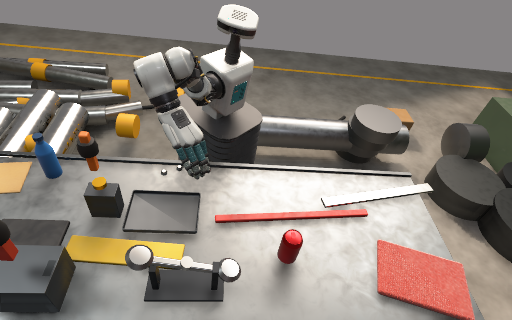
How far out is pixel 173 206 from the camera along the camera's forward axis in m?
1.236

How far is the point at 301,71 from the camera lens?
386.3 centimetres

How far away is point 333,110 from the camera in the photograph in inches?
132.66

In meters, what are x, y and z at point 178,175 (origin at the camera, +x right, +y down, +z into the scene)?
(-0.326, 0.065, 1.354)

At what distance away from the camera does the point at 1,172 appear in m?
1.243

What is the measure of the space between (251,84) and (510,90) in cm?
342.9

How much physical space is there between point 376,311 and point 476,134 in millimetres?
2301

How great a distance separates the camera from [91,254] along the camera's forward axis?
3.444 ft

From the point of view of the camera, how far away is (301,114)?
324.7 cm

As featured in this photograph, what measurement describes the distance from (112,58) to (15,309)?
3.201 metres

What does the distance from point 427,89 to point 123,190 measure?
388.2 centimetres

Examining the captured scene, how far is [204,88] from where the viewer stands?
1.263 meters

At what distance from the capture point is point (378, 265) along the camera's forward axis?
1.149 metres

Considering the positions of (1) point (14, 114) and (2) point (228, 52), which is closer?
(2) point (228, 52)

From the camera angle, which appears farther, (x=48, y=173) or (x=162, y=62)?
(x=48, y=173)

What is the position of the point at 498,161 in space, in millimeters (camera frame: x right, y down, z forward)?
(2226, 14, 2959)

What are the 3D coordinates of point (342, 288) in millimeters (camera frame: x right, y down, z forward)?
(292, 434, 1089)

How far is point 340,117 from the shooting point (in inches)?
129.71

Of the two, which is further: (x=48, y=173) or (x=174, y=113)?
(x=48, y=173)

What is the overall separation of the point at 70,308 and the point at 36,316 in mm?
86

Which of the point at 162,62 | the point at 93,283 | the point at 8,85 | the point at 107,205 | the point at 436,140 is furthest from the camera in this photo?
the point at 436,140

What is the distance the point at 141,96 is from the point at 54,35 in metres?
1.620

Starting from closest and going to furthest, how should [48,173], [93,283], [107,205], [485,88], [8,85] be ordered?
[93,283]
[107,205]
[48,173]
[8,85]
[485,88]
